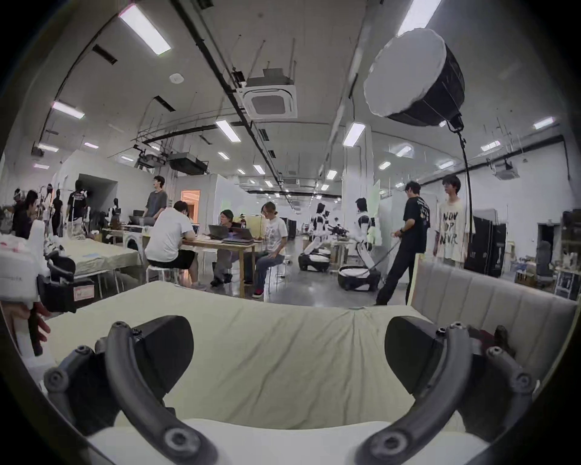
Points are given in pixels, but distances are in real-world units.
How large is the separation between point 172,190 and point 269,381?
8.319 m

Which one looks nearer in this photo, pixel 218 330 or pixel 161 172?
pixel 218 330

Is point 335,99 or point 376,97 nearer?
point 376,97

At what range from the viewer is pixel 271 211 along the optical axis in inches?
95.59

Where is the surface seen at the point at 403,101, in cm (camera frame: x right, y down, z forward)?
(63.1, -73.5, 63.8)

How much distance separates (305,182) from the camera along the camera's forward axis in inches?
338.29

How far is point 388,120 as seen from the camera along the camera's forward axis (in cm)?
453.0

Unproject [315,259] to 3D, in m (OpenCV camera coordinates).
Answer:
(0.533, 0.584, 3.684)

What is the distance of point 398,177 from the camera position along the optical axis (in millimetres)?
6897

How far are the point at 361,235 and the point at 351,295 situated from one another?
925 mm

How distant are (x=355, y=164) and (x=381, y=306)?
5704 millimetres

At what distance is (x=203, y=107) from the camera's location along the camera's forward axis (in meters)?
4.292

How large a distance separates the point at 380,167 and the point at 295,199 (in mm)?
4338

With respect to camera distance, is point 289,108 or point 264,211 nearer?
point 264,211

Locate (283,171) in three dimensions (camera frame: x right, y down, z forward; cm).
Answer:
(-37.2, -327.6, 884.5)

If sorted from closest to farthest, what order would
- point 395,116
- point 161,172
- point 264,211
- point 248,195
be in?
point 395,116 → point 264,211 → point 161,172 → point 248,195

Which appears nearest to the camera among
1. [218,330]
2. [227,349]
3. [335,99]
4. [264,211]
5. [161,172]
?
[227,349]

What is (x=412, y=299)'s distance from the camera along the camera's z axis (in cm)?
95.8

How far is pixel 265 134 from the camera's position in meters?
6.638

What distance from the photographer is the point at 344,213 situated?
5.743 metres

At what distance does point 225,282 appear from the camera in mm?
2487

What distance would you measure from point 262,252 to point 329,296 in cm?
118.1

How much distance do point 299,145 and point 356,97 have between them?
143.24 inches
